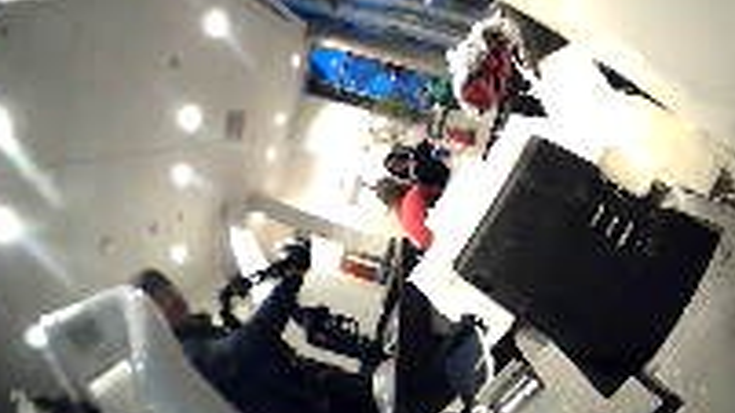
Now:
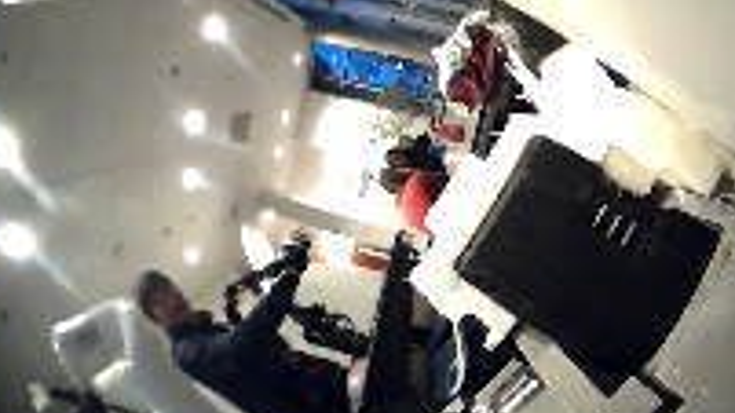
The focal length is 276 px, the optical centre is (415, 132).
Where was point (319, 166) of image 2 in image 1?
[312, 170]
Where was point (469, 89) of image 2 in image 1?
[484, 91]
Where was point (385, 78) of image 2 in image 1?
[380, 86]
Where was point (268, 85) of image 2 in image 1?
[265, 86]
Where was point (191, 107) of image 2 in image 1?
[187, 103]
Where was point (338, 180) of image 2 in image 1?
[330, 186]
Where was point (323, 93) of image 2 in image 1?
[319, 96]
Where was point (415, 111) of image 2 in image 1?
[409, 119]
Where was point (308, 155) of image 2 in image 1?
[301, 158]
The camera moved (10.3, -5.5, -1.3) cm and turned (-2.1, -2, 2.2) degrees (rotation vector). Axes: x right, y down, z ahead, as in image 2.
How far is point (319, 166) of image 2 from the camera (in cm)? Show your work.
Same point in image 1: (312, 170)
Lens distortion: small
Without the rotation = (312, 170) rotated by (2.1, 2, -2.2) degrees = (325, 163)
Parallax in x = 325 - 319 = 6 px, too small to triangulate
Depth by eye ≈ 586.7 cm
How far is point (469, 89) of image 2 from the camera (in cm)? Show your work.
Same point in image 1: (484, 91)
Lens distortion: small
Without the rotation = (484, 91) rotated by (2.1, 2, -2.2) degrees = (493, 77)
Parallax in x = 493 - 469 = 24 px
Pixels from centre = 493 - 415 = 78 px
Depth = (focal length · move right - pixels from centre · move ahead) / parallax = (276 · 10.3 - 78 · (-1.3)) / 24 = (2842.8 - (-101.4)) / 24 = 2944.2 / 24 = 122.7 cm
